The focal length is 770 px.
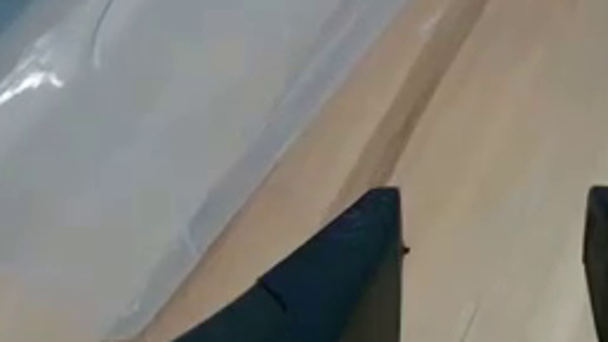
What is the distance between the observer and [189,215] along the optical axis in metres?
0.263

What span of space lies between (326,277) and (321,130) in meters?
0.204

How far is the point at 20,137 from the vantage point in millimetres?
192

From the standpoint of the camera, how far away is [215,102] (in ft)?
0.795

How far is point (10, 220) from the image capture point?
0.201 m

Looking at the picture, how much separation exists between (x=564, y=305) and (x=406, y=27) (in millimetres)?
128

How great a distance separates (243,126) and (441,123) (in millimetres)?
69

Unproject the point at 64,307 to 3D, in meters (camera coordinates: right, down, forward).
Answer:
(-0.074, 0.042, 0.258)

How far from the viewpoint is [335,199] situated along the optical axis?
0.263 meters

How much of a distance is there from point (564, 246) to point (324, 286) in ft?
0.577

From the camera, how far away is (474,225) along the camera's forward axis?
0.802ft

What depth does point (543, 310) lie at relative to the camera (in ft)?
0.735

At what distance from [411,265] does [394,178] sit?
1.31 inches

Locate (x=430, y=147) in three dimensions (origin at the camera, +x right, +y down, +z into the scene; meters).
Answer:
(0.045, -0.008, 0.265)

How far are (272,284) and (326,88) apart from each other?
0.709 feet

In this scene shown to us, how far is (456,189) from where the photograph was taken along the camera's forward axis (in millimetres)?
253

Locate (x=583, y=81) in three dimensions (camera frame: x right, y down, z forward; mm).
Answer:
(101, -32, 264)

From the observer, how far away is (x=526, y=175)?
24.9 cm
